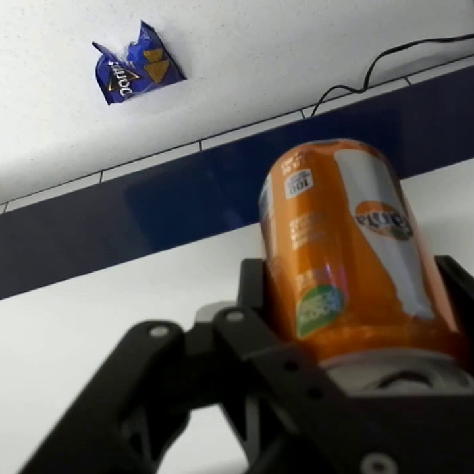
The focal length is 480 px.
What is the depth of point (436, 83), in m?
0.263
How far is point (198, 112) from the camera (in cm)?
89.0
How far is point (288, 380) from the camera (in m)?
0.088
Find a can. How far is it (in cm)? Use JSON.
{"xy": [340, 230], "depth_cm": 14.1}
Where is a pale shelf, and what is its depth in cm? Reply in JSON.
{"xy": [31, 336], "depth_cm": 24.4}
